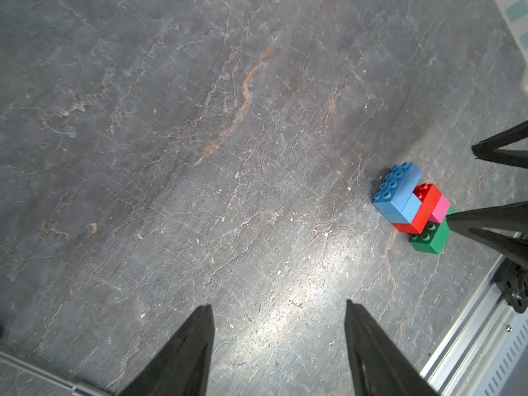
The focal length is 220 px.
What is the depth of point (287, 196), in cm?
26.5
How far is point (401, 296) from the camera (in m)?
0.298
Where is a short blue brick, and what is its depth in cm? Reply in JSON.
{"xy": [396, 189], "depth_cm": 27.5}
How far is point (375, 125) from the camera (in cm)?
31.1
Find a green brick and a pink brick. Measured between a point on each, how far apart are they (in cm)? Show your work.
Green brick: at (429, 242), depth ≈ 28.3 cm
Pink brick: at (442, 207), depth ≈ 29.2 cm
Difference in the image plane ≈ 4.7 cm
Depth difference = 29.2 − 28.3 = 0.9 cm
Distance = √(difference in the image plane² + depth difference²) = √(4.7² + 0.9²) = 4.8 cm
